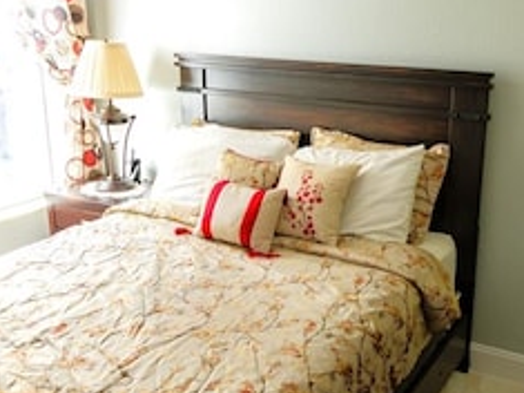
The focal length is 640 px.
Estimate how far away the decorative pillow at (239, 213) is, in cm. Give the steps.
Edges: (202, 206), (277, 224)
Physical size ≈ 29.3 cm
Size in pixels = √((277 - 202)² + (224 - 206)²) = 77 px
Distance = focal length · physical size / size in pixels = 640 · 29.3 / 77 = 243.5 cm
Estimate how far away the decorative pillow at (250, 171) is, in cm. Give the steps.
Edges: (220, 162), (279, 177)
Physical size ≈ 25.3 cm
Size in pixels = √((279 - 220)² + (177 - 162)²) = 61 px
Distance = focal length · physical size / size in pixels = 640 · 25.3 / 61 = 265.4 cm
